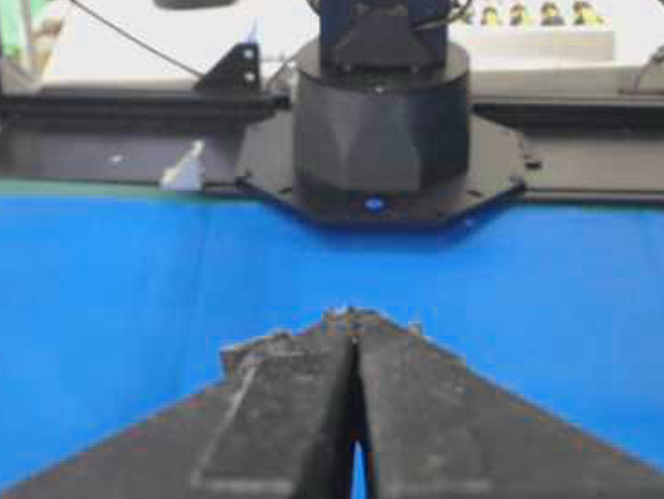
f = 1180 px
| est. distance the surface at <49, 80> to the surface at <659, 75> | 65.3 centimeters |
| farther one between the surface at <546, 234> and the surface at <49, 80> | the surface at <49, 80> |
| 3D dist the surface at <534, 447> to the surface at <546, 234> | 71.1 centimeters |
